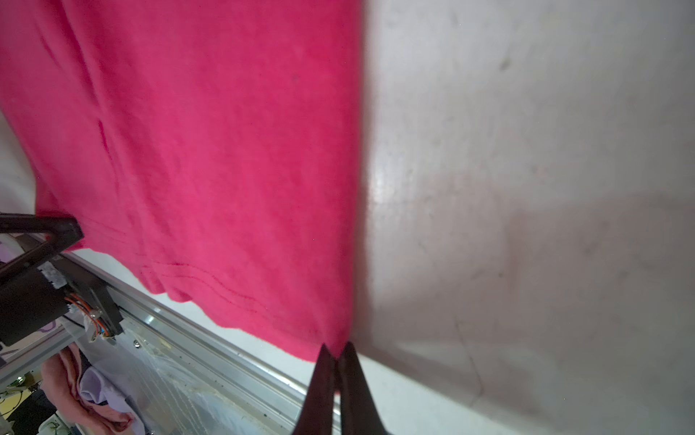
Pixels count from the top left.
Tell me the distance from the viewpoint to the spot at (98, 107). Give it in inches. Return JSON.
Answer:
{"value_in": 3.8}
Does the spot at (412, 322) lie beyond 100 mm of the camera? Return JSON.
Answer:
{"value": false}
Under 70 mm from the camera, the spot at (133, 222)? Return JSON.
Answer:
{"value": false}
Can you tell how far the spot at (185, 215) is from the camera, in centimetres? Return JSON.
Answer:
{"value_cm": 10.2}
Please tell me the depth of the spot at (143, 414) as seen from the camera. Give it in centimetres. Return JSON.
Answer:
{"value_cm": 53.9}
